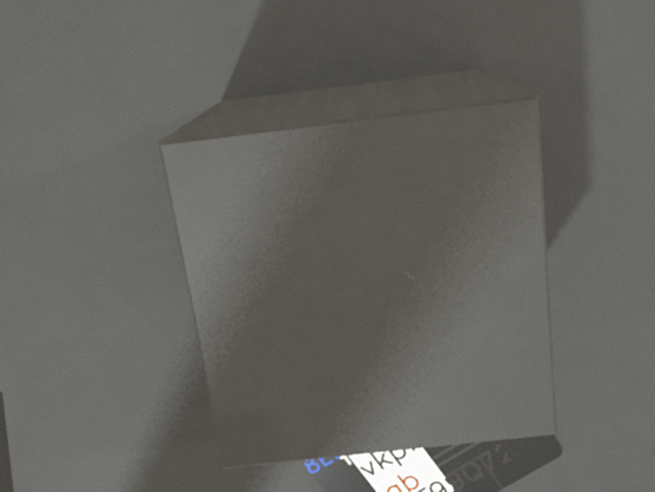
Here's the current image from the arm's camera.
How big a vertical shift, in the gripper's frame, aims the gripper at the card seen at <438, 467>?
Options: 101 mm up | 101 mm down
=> 101 mm down
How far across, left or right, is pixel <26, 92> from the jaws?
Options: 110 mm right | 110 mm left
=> 110 mm left
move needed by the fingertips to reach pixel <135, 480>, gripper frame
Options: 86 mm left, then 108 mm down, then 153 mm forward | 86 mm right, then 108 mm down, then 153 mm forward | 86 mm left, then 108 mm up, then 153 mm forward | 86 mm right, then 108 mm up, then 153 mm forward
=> 86 mm left, then 108 mm down, then 153 mm forward
